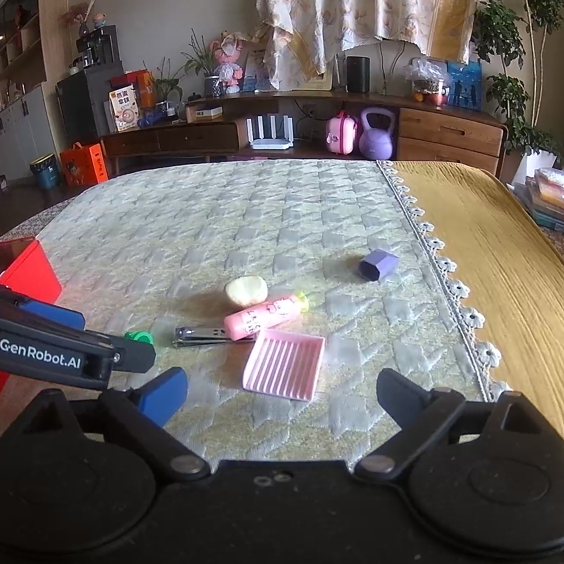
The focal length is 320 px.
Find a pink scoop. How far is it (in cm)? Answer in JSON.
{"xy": [284, 364], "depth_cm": 19.7}
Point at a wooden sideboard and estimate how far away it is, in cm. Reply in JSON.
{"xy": [447, 129], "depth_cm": 119.1}
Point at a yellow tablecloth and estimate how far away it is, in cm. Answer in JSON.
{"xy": [528, 282], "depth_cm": 24.7}
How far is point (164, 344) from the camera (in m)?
0.217
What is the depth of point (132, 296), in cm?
25.9
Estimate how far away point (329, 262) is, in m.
0.280
